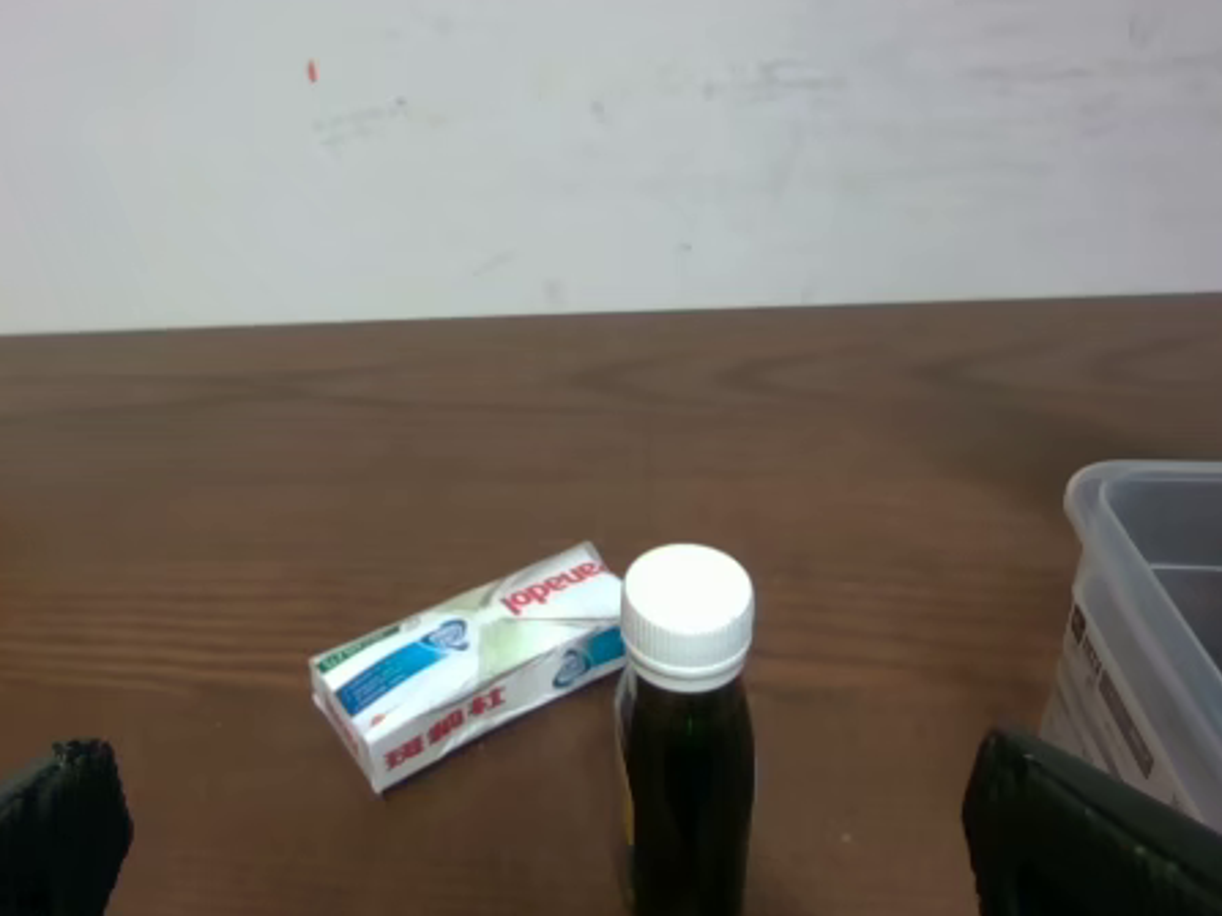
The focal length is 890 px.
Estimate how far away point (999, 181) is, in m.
0.55
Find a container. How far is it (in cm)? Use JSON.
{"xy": [1212, 534], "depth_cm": 24.8}
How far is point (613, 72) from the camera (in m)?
0.54
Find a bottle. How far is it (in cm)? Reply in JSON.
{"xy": [684, 731], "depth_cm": 20.0}
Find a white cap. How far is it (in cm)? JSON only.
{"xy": [690, 589], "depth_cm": 19.7}
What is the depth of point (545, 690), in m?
0.31
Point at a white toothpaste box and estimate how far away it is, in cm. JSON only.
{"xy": [436, 679], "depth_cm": 28.8}
